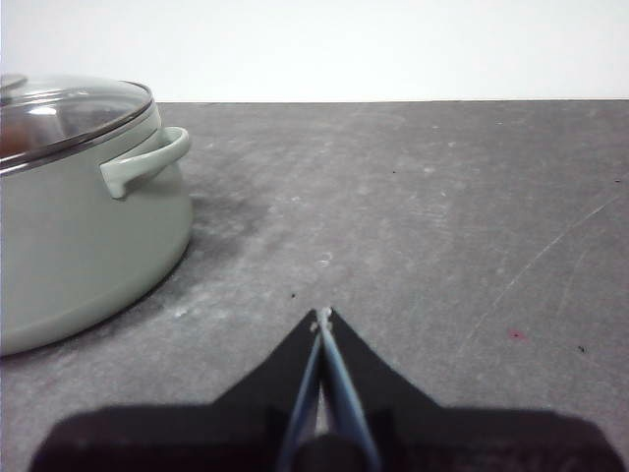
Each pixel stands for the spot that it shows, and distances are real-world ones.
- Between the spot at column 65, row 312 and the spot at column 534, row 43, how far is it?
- 68.9 cm
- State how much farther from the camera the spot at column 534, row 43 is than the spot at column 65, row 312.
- 36.1 cm
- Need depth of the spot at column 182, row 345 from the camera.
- 31.3 cm
